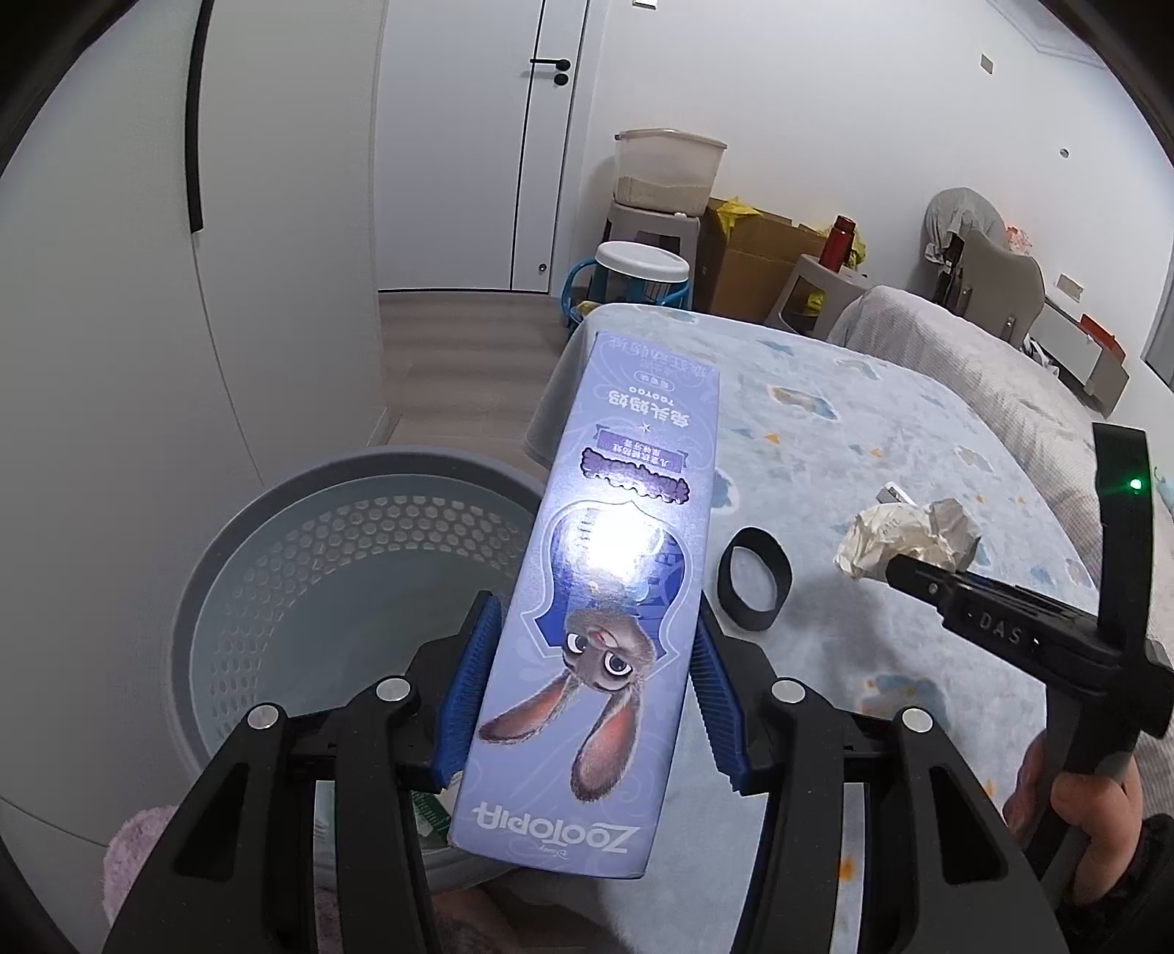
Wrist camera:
The grey perforated bin at (x=365, y=558) stays where it is. Does the long purple Zootopia box at (x=564, y=780) need to move up or down in the image to get there? Answer: up
To end up at the long purple Zootopia box at (x=564, y=780), should the grey perforated bin at (x=365, y=558) be nudged left or right? Answer: right
Quick one: the long purple Zootopia box at (x=564, y=780) wider than 20 mm? Return a boolean. Answer: true
To get the grey perforated bin at (x=365, y=558) over to the long purple Zootopia box at (x=564, y=780), would it have to move closer to the camera or farther from the camera? Answer: closer
